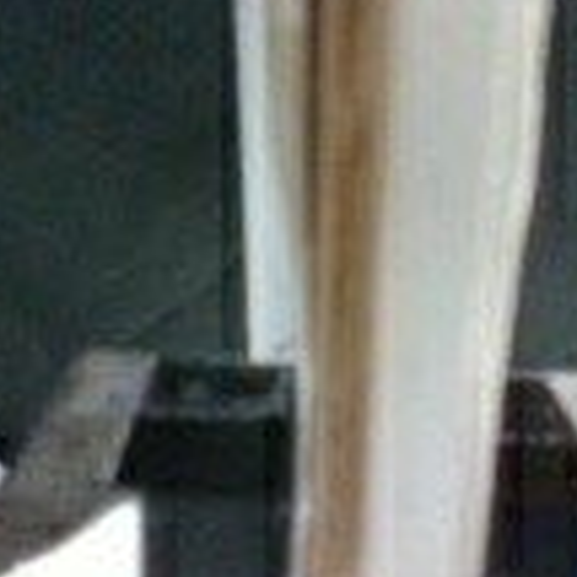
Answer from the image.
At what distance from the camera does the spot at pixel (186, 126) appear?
about 18.2 inches
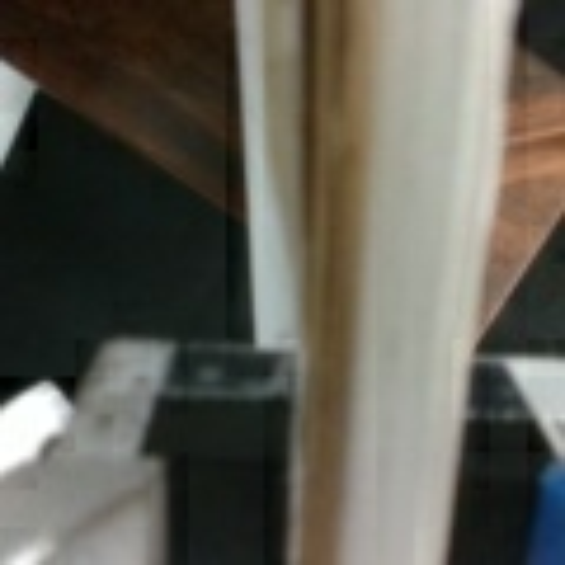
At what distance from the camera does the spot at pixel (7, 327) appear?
about 22.9 inches
